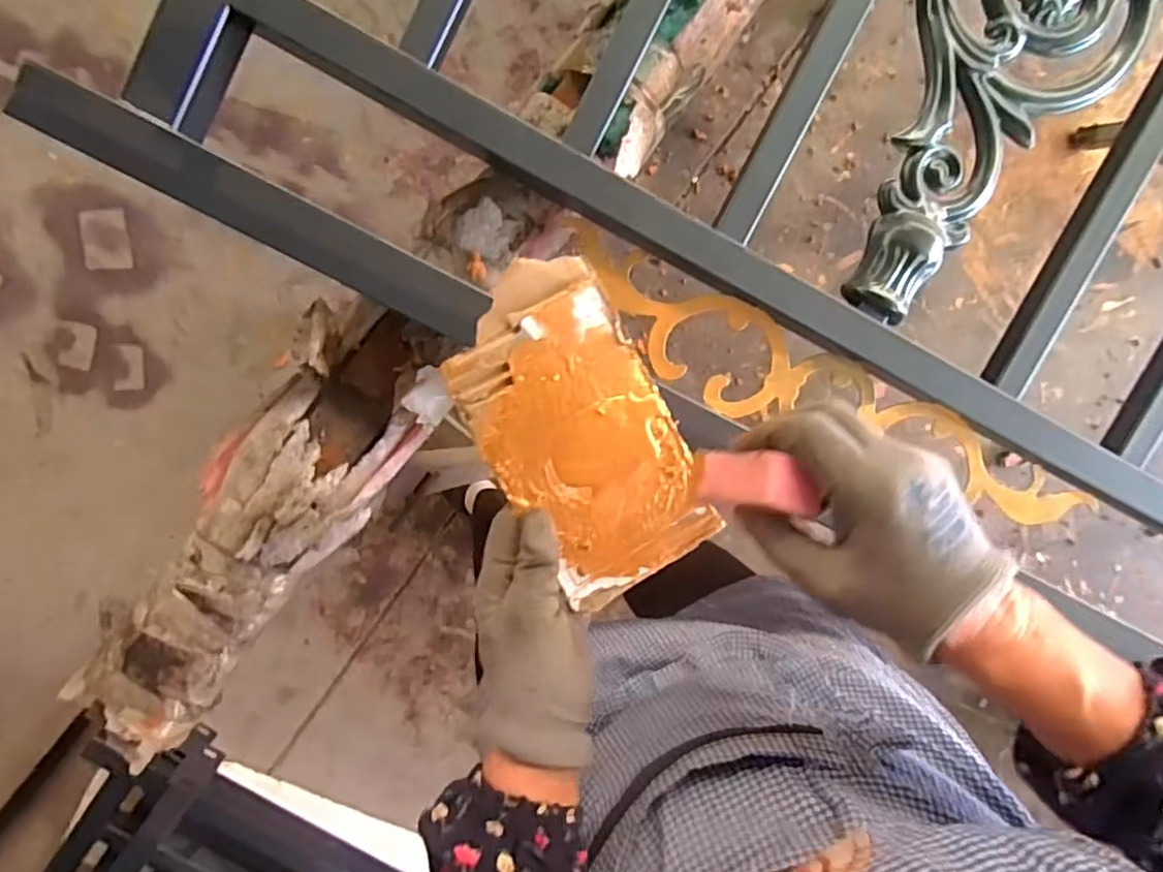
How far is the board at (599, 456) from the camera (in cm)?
39.2
